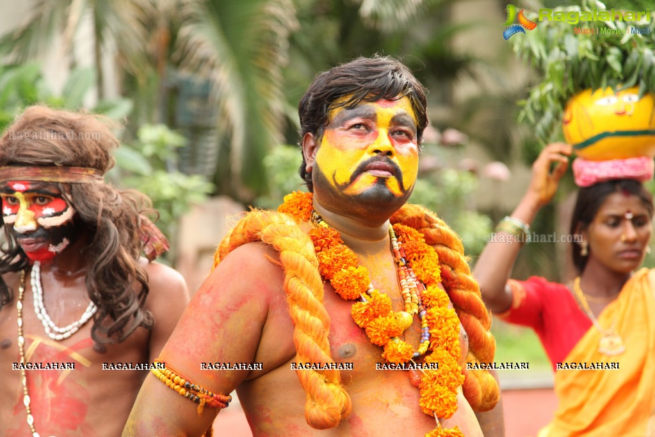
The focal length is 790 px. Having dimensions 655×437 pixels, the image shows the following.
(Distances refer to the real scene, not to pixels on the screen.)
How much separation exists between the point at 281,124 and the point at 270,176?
1956 millimetres

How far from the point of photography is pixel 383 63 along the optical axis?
2.88 metres

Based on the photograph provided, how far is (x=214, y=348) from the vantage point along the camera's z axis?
2.49 m

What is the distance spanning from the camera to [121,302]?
3369mm

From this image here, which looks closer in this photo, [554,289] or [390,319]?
[390,319]

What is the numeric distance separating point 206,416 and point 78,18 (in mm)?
6591

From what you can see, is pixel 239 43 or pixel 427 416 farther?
pixel 239 43

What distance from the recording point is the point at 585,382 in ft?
14.5

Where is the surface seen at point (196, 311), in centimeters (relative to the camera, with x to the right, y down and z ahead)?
(-42, 30, 254)

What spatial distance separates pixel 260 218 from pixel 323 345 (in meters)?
0.51

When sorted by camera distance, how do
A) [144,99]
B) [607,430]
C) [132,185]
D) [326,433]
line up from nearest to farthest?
[326,433], [607,430], [132,185], [144,99]

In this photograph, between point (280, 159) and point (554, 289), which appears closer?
point (554, 289)

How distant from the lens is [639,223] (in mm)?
4641

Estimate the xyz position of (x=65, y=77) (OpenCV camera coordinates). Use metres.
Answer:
(-3.14, -1.69, 9.49)

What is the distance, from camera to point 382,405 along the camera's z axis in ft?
8.58

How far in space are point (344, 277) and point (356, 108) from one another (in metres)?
0.59

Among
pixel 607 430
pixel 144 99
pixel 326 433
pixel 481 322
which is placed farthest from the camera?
pixel 144 99

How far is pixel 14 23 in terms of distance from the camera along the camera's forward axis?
371 inches

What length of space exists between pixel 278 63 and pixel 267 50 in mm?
499

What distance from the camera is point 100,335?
338 cm

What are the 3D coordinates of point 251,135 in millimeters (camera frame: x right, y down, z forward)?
(-947, -1031, 9836)

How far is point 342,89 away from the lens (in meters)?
2.79

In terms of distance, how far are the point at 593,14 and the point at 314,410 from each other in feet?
9.38
